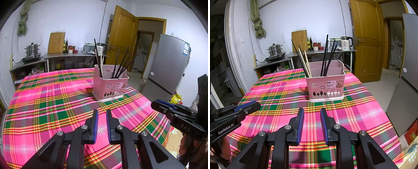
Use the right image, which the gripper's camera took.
how far between the point at (282, 113) and the pink basket at (326, 86)
Answer in a sentence. Answer: My estimate is 7.9 inches.
What's the camera depth reading for the pale chopsticks at (307, 62)? Answer in a sentence. Answer: I'd estimate 12.7 inches.
depth from camera for the point at (282, 113)
Tell me briefly. Answer: About 12.3 inches.
